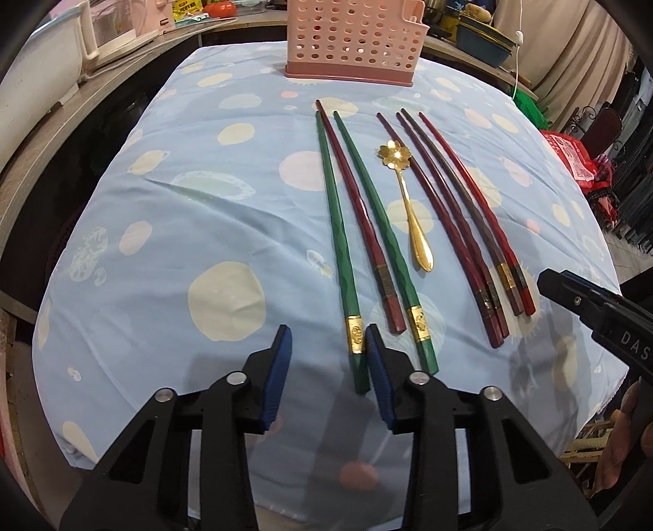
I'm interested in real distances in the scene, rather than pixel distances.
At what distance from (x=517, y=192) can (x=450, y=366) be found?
0.20 meters

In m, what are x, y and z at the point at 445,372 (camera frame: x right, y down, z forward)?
(0.067, 0.060, 0.121)

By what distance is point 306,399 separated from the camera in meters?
0.11

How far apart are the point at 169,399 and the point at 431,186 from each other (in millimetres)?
207

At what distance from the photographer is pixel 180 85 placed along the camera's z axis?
0.835 feet

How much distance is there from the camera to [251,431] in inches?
2.45

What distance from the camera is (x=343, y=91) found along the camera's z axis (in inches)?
9.78

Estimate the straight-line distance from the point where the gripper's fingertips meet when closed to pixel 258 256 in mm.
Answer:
57

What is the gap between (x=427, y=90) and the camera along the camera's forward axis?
0.28 metres

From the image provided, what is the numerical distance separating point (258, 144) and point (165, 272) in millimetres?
127

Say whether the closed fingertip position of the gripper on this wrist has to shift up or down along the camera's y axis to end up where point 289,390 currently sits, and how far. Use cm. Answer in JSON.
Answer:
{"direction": "down", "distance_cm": 2.7}

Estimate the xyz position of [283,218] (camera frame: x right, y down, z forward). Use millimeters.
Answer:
(-28, -29, 155)

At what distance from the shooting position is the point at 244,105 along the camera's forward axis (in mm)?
220

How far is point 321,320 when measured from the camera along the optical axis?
0.13 metres

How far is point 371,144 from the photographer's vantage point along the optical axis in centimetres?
20.0

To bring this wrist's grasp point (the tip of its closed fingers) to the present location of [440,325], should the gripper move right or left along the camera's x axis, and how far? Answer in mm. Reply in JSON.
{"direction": "right", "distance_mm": 66}

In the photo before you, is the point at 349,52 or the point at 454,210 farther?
the point at 349,52

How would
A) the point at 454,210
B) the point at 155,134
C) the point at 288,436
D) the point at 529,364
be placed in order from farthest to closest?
the point at 155,134, the point at 454,210, the point at 529,364, the point at 288,436

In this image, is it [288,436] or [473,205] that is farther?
[473,205]

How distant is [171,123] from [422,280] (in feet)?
0.94

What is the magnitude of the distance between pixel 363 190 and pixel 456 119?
207mm

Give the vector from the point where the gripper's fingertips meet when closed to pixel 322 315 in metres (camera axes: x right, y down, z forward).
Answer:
(-0.002, -0.008, 0.000)

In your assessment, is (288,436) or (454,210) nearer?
(288,436)

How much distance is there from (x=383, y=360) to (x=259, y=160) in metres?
0.17

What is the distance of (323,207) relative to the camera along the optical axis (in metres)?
0.16

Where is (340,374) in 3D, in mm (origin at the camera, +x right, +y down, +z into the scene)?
(7, 55, 118)

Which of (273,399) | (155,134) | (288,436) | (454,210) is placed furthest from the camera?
(155,134)
